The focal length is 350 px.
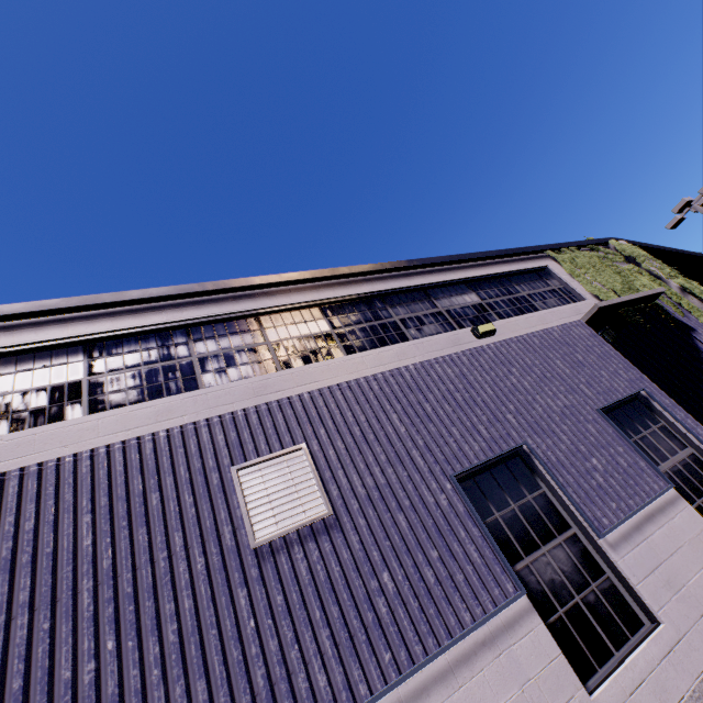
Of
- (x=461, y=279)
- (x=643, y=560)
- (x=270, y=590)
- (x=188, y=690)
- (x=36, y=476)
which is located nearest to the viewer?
(x=188, y=690)

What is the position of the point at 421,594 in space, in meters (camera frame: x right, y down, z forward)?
(0.79, 2.74, 3.96)

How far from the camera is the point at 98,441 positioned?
4.37 metres

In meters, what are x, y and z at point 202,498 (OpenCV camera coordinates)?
(-1.77, 1.74, 4.18)

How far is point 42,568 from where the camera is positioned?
11.4 ft

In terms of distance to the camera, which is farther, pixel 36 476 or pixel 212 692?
pixel 36 476

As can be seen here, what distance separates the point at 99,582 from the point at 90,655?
569mm

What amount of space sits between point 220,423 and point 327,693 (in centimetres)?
313

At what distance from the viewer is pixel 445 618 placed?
3859mm

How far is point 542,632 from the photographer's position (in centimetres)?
396

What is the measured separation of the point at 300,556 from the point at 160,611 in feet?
4.63

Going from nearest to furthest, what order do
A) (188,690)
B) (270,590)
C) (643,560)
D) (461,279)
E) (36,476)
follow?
1. (188,690)
2. (270,590)
3. (36,476)
4. (643,560)
5. (461,279)

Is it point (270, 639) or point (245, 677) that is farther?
point (270, 639)

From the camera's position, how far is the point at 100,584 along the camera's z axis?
3475 mm

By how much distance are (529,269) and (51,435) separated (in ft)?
34.8

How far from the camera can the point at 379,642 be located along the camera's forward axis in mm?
3613

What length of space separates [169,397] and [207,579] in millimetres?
2400

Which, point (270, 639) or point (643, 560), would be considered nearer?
point (270, 639)

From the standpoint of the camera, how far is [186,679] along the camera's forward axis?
3164 mm

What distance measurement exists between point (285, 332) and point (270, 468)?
2.64 meters

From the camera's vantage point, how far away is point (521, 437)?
570cm

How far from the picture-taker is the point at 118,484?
161 inches

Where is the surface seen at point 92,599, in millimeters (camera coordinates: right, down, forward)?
(-2498, 2392, 3395)
